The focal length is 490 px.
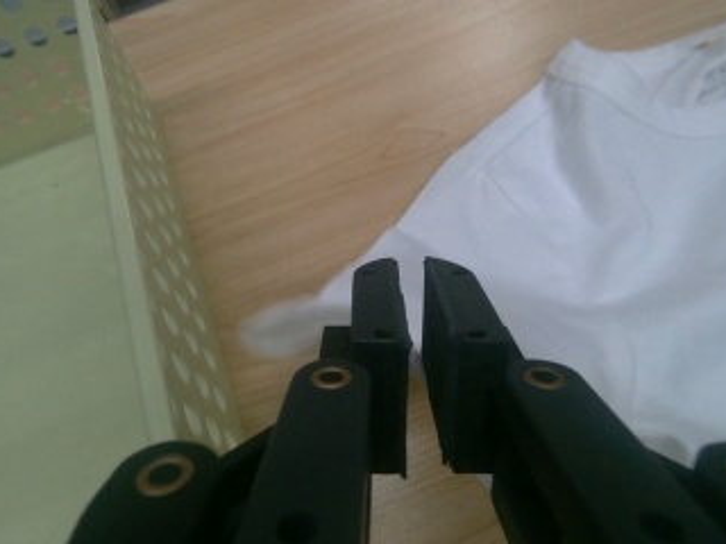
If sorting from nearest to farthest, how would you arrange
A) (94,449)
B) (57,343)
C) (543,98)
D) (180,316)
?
(180,316) < (94,449) < (57,343) < (543,98)

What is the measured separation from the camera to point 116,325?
0.203m

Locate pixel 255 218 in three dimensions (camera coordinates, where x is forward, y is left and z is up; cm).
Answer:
(22.3, 4.9, 2.4)

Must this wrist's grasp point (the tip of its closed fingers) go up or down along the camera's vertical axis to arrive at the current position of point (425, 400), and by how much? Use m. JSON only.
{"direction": "down", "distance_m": 0.038}

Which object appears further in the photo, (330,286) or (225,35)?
(225,35)

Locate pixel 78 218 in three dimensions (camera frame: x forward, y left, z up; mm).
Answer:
(231, 135, 25)

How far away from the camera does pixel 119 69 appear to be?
205 mm

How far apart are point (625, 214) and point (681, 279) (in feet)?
0.110

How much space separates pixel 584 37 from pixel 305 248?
180 millimetres

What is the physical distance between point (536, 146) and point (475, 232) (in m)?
0.053

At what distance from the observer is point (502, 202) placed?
0.207 metres

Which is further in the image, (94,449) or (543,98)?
(543,98)

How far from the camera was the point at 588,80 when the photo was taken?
234mm

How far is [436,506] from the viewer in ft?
0.520

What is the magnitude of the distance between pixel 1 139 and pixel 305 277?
0.171 meters

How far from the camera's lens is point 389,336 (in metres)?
0.080

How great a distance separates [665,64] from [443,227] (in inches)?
5.51

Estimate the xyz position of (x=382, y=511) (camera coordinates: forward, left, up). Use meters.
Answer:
(0.160, -0.006, -0.078)

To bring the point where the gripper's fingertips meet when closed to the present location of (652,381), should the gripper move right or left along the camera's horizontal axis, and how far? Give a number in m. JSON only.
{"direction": "right", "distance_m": 0.090}

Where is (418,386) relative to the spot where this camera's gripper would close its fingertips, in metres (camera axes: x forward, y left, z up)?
(0.064, -0.011, -0.034)

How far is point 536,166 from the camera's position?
21.3 cm

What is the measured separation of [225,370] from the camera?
0.188m

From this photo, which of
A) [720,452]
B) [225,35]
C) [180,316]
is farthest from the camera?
[225,35]

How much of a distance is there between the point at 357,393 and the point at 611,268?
0.156 meters

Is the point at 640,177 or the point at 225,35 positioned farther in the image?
the point at 225,35

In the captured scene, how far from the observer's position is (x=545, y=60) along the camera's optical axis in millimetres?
246

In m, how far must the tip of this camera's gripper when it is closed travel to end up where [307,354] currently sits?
0.084
